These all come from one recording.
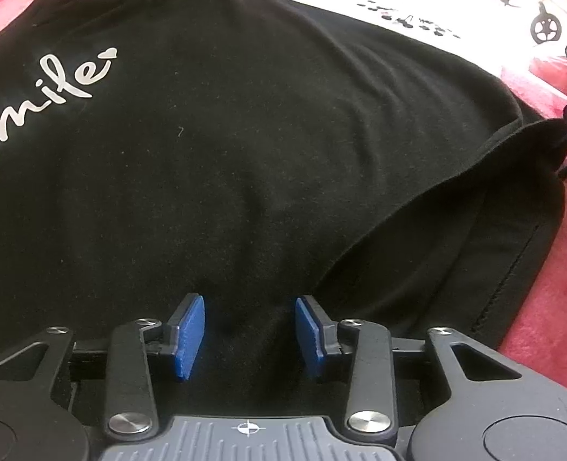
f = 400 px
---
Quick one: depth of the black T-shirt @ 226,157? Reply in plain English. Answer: The camera is 20.9 cm from the black T-shirt @ 226,157.
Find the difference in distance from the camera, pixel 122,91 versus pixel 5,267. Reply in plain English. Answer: Estimated 8.0 cm.
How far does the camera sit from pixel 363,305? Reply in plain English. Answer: Close to 16.1 cm.
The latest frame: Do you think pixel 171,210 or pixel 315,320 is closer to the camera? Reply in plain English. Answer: It's pixel 315,320.
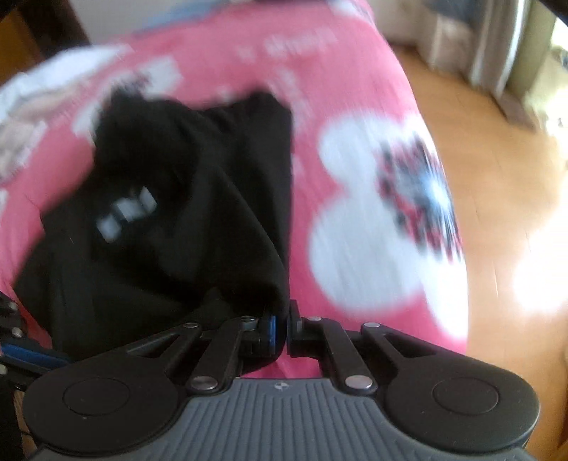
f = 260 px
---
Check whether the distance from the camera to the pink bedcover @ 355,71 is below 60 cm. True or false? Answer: True
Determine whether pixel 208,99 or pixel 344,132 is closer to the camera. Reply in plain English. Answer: pixel 344,132
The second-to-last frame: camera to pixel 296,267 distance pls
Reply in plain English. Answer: 17.2 cm, roughly.
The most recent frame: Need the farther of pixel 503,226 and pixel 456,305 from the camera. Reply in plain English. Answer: I think pixel 503,226.
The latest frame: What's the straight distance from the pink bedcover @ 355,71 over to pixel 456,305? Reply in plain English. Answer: Estimated: 32.8 cm.
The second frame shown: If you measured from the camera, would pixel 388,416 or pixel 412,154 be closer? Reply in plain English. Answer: Pixel 388,416.
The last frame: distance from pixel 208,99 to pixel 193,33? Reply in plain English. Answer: Somewhere around 42.8 cm.
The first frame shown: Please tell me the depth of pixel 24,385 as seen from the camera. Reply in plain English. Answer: 6.4 cm, roughly.
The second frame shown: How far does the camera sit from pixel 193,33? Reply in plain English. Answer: Estimated at 51.4 cm.
